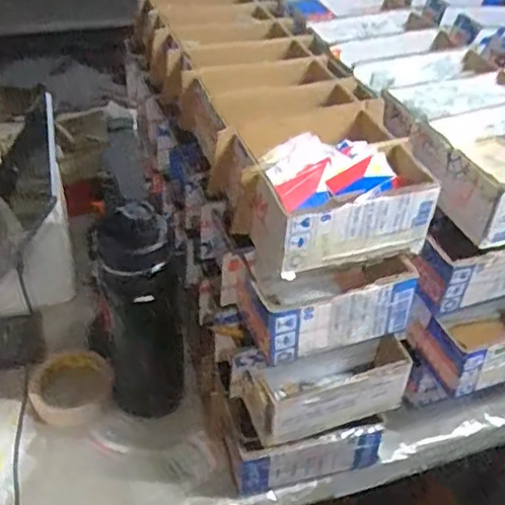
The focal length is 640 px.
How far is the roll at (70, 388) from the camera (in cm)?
74.8
